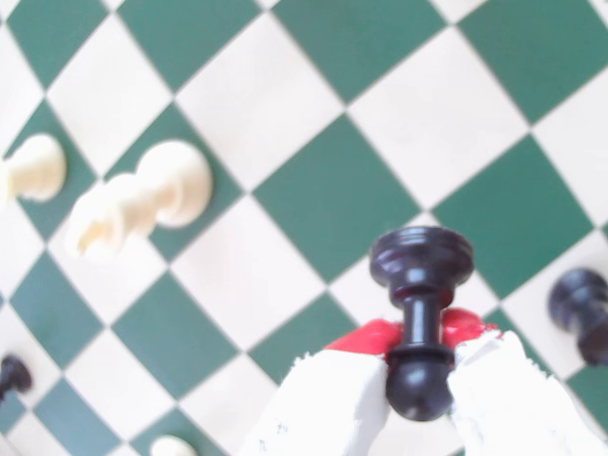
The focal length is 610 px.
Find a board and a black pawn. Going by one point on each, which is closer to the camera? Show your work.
Board: pixel (348, 22), depth ≈ 16.1 cm
Black pawn: pixel (419, 284), depth ≈ 10.2 cm
Comparison: 10.2 < 16.1
Closer: black pawn
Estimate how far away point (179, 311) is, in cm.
18.5
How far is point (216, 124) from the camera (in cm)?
17.0
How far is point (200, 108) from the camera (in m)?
0.17
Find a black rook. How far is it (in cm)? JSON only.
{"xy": [589, 317], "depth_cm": 15.2}
